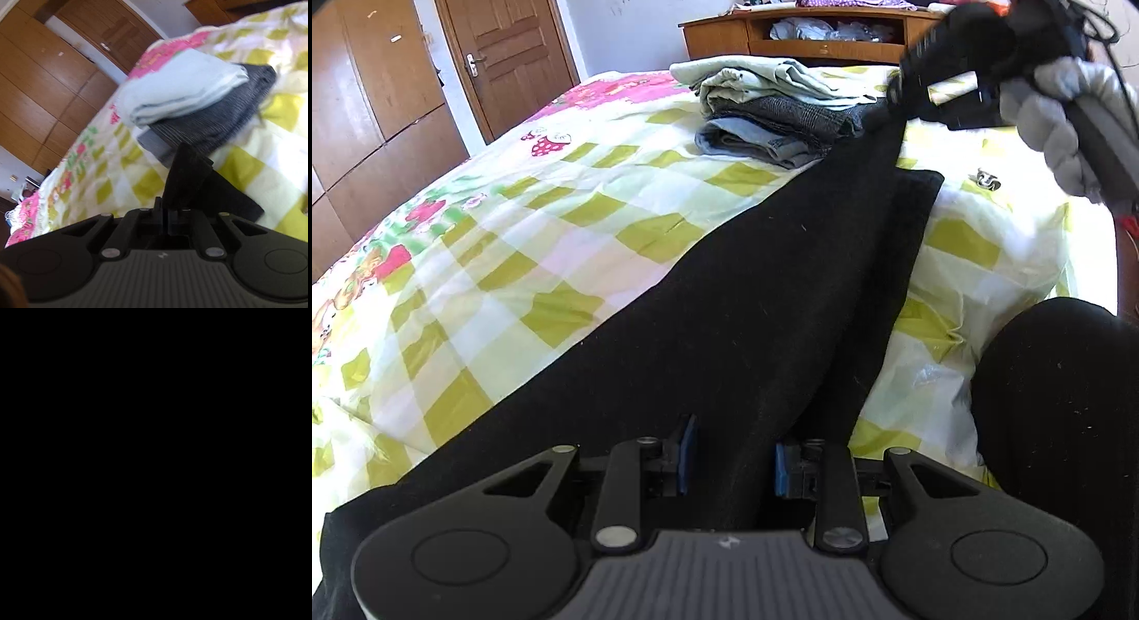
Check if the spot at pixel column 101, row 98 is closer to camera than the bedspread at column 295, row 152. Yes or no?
No.
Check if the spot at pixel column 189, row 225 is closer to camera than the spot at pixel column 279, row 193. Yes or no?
Yes.
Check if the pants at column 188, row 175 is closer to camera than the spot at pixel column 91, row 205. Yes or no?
Yes.
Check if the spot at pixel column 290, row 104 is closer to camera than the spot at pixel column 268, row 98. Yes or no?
Yes.
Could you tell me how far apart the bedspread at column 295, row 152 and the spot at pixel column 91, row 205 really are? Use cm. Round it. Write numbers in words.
Forty-two centimetres.
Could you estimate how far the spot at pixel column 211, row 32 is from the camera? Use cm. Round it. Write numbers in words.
Fifty-four centimetres.
